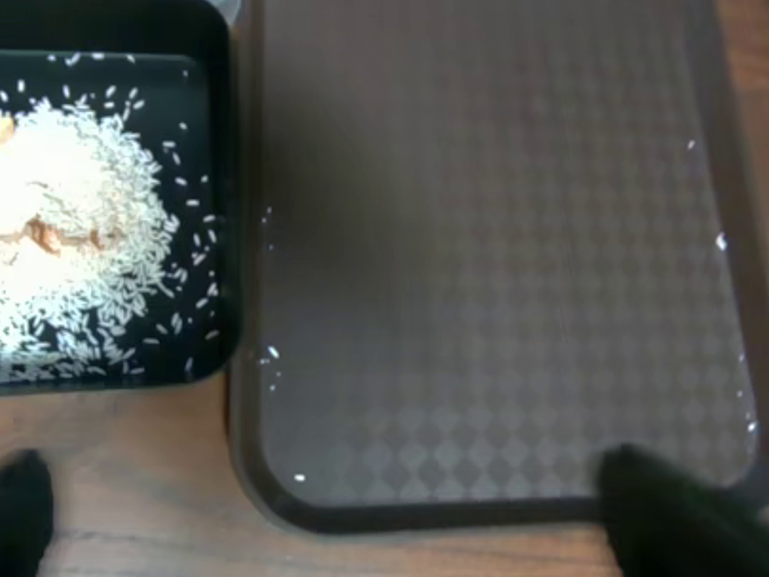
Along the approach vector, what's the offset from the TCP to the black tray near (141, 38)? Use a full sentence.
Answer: The remaining forward travel before the fingers are even with the black tray near (141, 38) is 10.3 in.
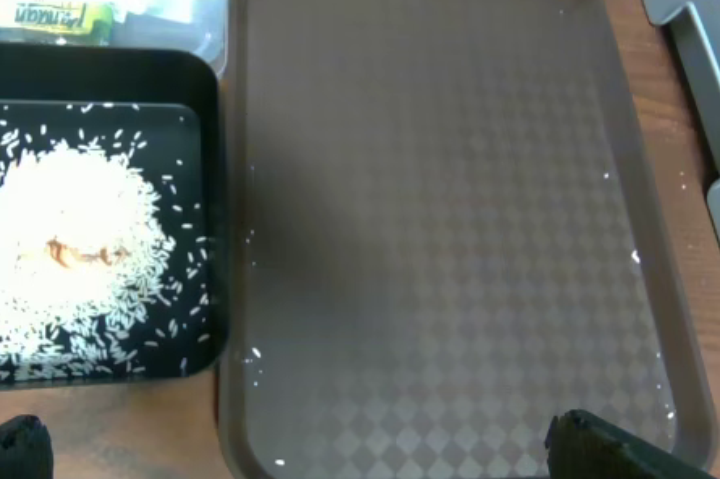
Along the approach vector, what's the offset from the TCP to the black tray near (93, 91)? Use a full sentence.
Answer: The remaining forward travel before the fingers are even with the black tray near (93, 91) is 10.2 in.
